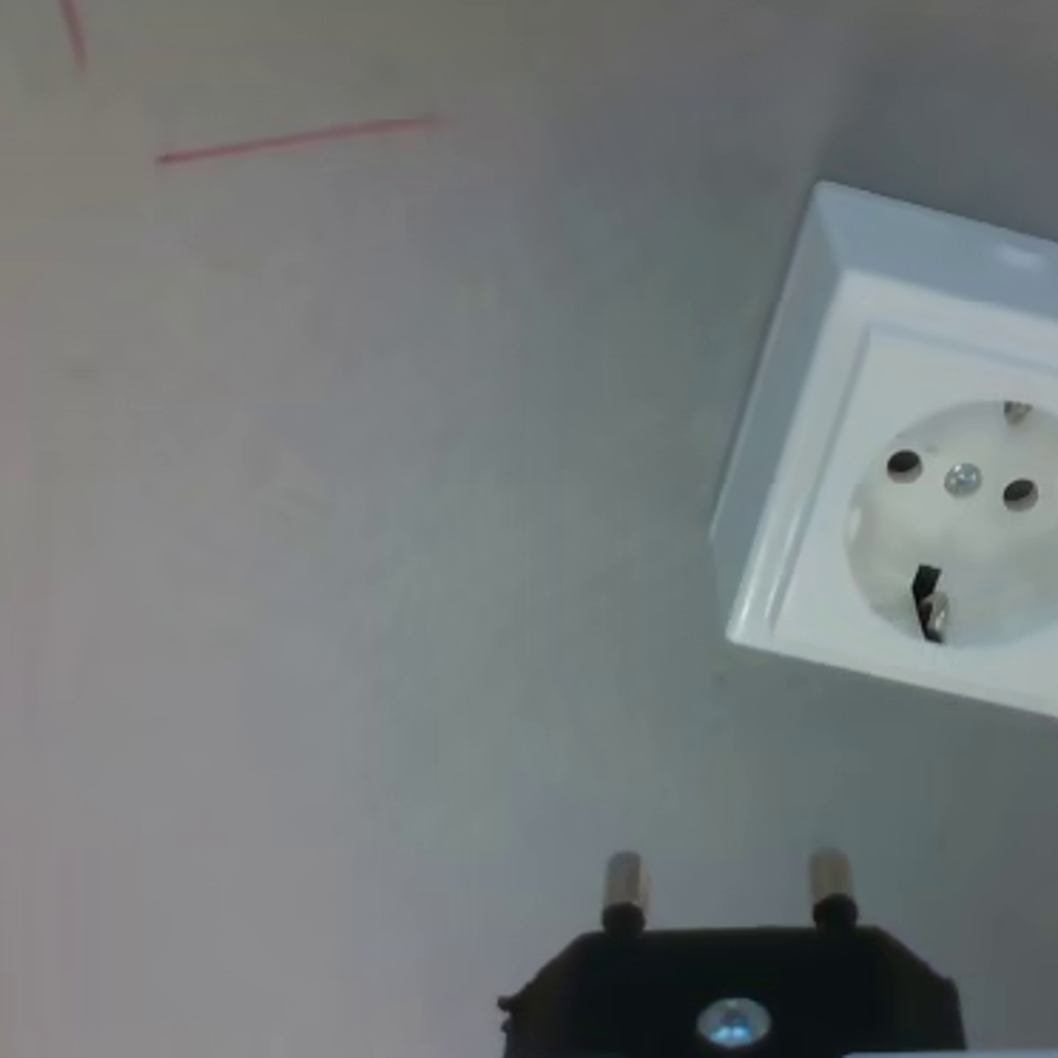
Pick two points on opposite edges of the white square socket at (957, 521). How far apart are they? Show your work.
Actual size: about 7.3 cm
Opposite edges: (914, 684), (1034, 239)
Size in pixels = sqrt((1034 - 914)^2 + (684 - 239)^2) = 461 px
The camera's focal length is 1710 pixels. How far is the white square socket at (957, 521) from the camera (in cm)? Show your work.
Distance = focal length * actual size / size in pixels = 1710 * 7.3 / 461 = 27.1 cm
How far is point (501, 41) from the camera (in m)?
0.276
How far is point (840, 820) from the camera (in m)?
0.343
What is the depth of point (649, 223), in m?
0.289
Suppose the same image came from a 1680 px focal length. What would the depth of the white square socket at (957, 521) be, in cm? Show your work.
Distance = focal length * actual size / size in pixels = 1680 * 7.3 / 461 = 26.6 cm
